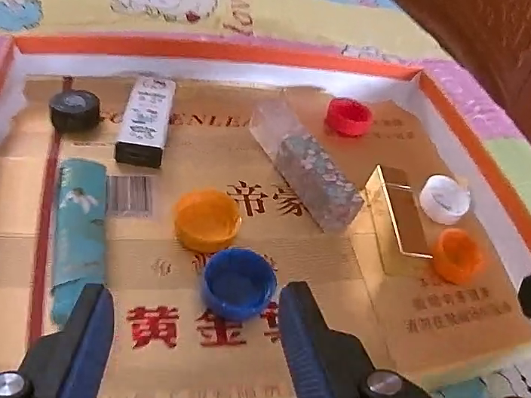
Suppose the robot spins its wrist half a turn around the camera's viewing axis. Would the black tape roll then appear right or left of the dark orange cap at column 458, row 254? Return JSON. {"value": "right"}
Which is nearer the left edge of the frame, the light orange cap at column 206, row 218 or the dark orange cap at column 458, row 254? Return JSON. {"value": "the light orange cap"}
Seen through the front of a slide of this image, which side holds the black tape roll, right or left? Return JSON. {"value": "left"}
